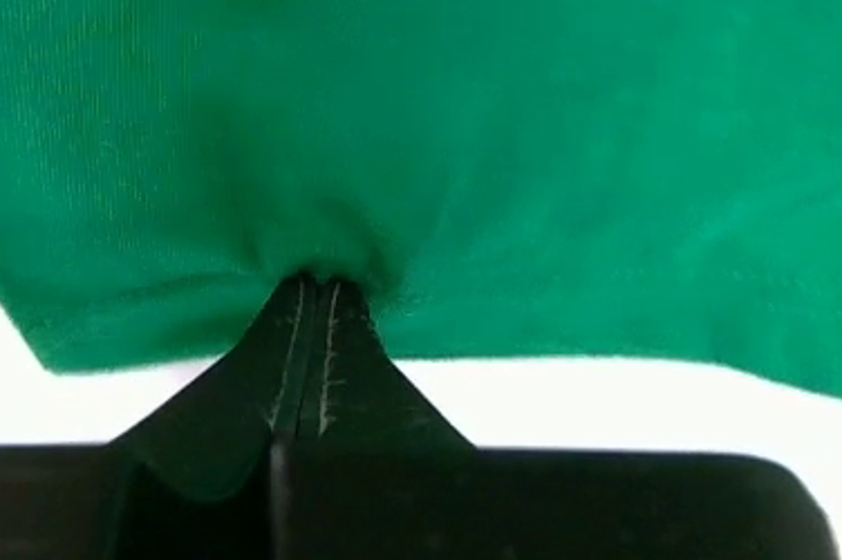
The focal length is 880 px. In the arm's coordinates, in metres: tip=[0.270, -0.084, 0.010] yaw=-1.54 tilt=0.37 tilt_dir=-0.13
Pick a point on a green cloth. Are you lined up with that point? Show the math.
Green cloth: at (585, 3)
Spot straight below the gripper: (320, 300)
Gap right in the picture ≈ 0.037 m
Gap up in the picture ≈ 0.053 m
Picture right, in the arm's axes = (cos(yaw), sin(yaw)) = (cos(-1.54), sin(-1.54)) = (0.031, -1.000)
Picture up, in the arm's axes = (-sin(yaw), cos(yaw)) = (1.000, 0.031)
Move = gap right × picture right + gap up × picture up = 0.037 × (0.031, -1.000) + 0.053 × (1.000, 0.031) = (0.054, -0.035) m
New position = tip + move = (0.270, -0.084) + (0.054, -0.035) = (0.324, -0.119) m
Distance to move = √(0.054² + (-0.035)²) = 0.064 m
Lined up (within 0.02 m)? 0.064 ≥ 0.02, so no
